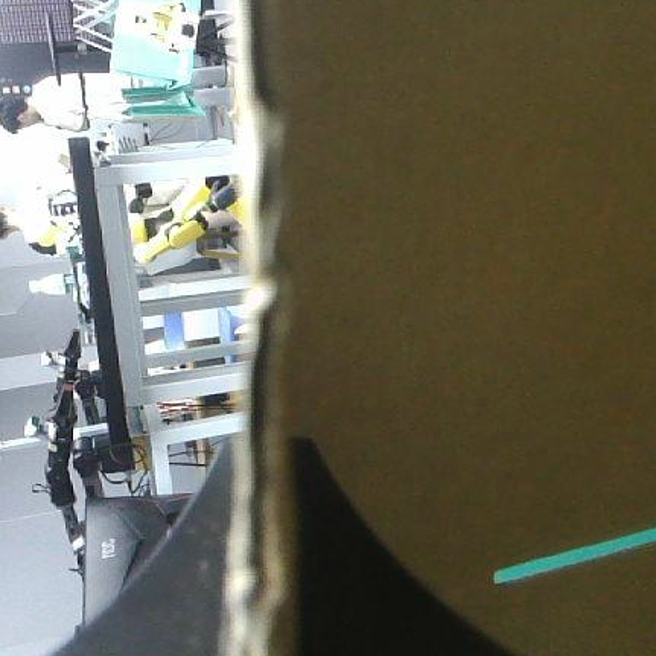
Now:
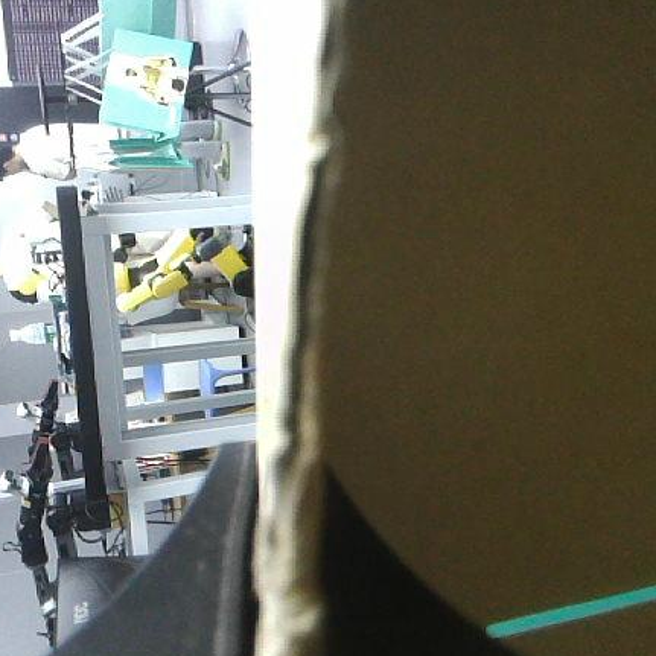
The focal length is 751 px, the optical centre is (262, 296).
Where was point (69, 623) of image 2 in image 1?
[97, 559]
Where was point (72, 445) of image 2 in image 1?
[95, 392]
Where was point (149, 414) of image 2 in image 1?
[171, 361]
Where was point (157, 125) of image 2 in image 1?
[169, 73]
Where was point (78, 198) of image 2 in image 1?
[91, 150]
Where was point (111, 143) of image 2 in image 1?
[124, 93]
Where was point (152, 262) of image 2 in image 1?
[169, 212]
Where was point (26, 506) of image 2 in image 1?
[53, 450]
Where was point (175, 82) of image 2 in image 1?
[186, 28]
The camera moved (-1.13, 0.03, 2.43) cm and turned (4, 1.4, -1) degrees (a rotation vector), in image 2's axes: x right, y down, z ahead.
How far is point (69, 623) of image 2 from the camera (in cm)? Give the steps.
In image 1: (97, 559)
Lens distortion: small
With the camera's turn undone = (97, 559) rotated by (-4, -1.4, 1) degrees = (68, 618)
Shift in y = 618 - 623 = -5 px, too small to triangulate
Estimated depth ≈ 148.6 cm
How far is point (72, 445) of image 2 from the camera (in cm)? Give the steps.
In image 1: (95, 392)
Lens distortion: small
With the camera's turn undone = (95, 392) rotated by (-4, -1.4, 1) degrees = (71, 443)
Shift in y = 443 - 445 = -2 px, too small to triangulate
Estimated depth ≈ 233.4 cm
